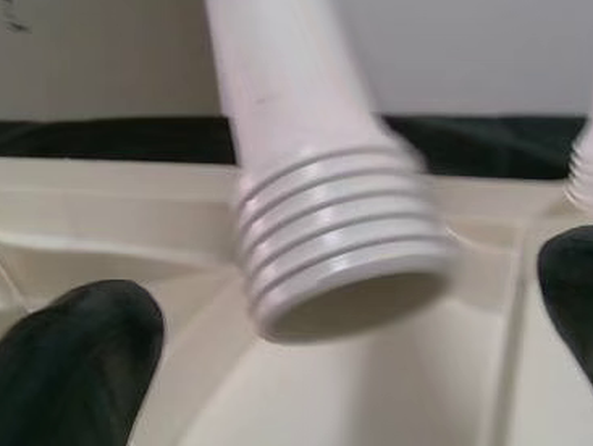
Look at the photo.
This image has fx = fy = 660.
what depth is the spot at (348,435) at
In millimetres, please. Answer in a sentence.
The distance from the camera to the spot at (348,435) is 218mm.
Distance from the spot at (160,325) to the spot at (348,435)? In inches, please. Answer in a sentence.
A straight line from the spot at (348,435) to the spot at (160,325) would be 5.3in long.
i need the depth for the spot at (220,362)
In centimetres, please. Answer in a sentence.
The spot at (220,362) has a depth from the camera of 25.5cm.
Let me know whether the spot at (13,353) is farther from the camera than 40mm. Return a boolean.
true
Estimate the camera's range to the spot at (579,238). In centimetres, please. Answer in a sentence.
From the viewpoint of this photo, the spot at (579,238) is 9.6cm away.
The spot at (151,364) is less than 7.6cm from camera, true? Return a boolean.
false
